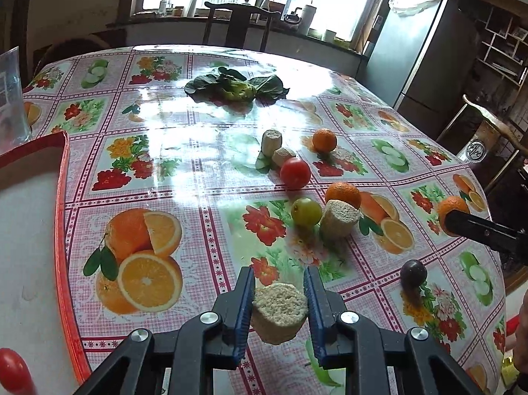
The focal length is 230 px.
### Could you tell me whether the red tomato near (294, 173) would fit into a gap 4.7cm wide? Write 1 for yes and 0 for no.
1

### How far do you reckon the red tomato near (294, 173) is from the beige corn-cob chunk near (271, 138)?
About 5.7cm.

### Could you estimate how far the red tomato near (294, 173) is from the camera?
About 22.8cm.

